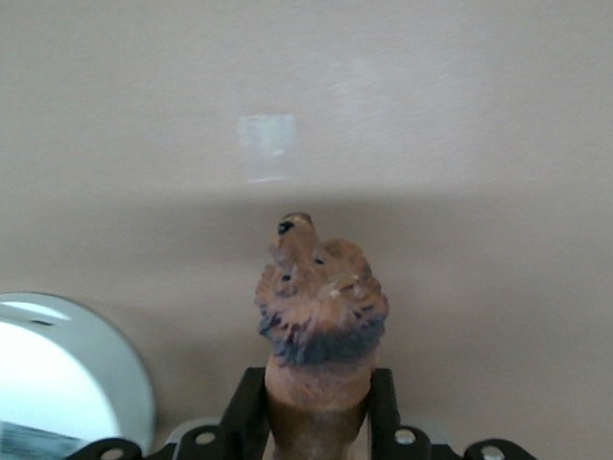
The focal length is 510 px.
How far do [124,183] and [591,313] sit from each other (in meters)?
0.23

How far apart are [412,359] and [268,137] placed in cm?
12.6

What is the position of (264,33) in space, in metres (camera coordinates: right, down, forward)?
(-0.019, -0.088, 0.222)

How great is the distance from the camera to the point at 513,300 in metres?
0.23

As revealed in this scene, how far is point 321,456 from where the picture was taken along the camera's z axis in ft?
0.47

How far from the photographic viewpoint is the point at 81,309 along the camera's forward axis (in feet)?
0.80

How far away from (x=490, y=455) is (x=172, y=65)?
0.648ft

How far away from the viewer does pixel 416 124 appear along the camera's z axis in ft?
0.74

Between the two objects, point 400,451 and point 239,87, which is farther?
point 239,87

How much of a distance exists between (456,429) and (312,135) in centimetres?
15.9

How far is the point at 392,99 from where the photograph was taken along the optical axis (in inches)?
8.79

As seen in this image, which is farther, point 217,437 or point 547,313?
point 547,313

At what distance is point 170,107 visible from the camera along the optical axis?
0.752 ft

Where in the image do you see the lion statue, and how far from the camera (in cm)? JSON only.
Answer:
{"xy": [318, 320], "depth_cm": 11.5}

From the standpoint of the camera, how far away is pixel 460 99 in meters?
0.22

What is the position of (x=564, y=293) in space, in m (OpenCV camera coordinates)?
(0.124, 0.030, 0.233)

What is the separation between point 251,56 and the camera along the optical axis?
22.4cm

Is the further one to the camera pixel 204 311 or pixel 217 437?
pixel 204 311
